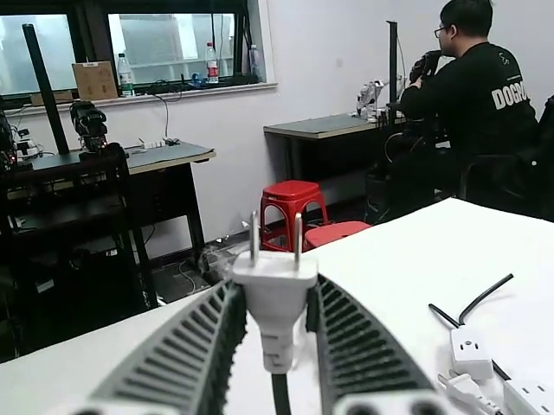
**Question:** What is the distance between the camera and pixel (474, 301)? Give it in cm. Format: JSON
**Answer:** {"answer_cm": 43.9}

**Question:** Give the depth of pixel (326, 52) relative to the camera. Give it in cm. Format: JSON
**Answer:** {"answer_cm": 251.4}

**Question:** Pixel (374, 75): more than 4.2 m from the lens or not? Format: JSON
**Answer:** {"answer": false}

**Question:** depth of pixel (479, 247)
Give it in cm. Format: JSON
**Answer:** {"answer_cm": 56.4}

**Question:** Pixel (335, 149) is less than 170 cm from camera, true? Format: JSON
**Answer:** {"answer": false}

